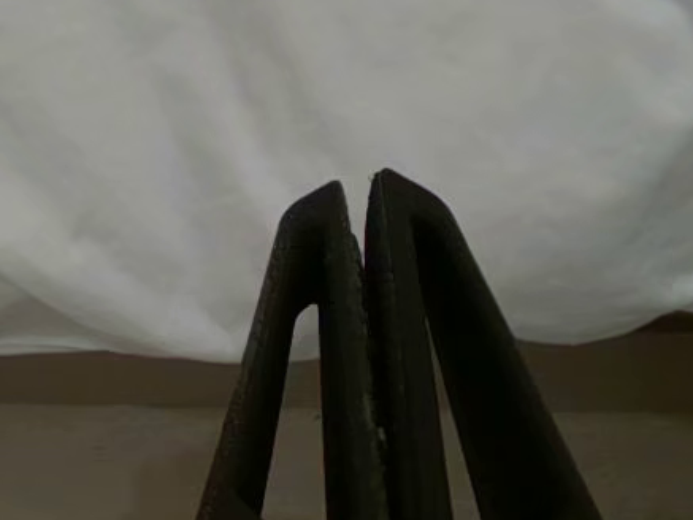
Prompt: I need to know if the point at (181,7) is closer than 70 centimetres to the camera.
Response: Yes

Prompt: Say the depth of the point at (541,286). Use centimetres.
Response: 37.3 centimetres, roughly.

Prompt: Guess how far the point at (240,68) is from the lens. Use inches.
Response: Its depth is about 13.6 inches.

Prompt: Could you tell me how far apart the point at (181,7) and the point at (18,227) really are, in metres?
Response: Somewhere around 0.095 metres.

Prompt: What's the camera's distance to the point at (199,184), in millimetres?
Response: I'd say 358 millimetres.

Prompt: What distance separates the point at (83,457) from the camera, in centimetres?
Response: I'd estimate 80.8 centimetres.

